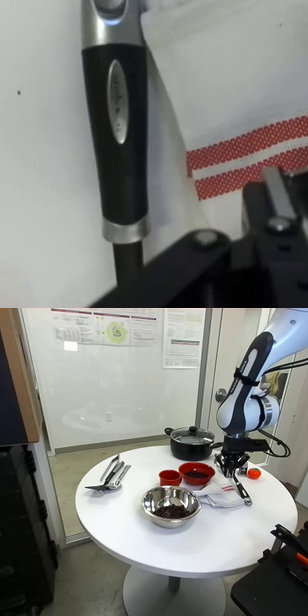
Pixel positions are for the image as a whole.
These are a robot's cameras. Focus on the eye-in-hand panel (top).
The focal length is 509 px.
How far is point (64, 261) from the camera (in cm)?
29.5
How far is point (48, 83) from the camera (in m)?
0.252
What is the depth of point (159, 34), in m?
0.217
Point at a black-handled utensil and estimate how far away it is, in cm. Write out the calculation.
Position in the image: (120, 125)
Opposite edges: (91, 126), (146, 124)
Span in pixels = sqrt((146 - 91)^2 + (126 - 124)^2) = 55 px
True span ≈ 2.5 cm
Depth = focal length * true span / span in pixels = 509 * 2.5 / 55 = 23.1 cm
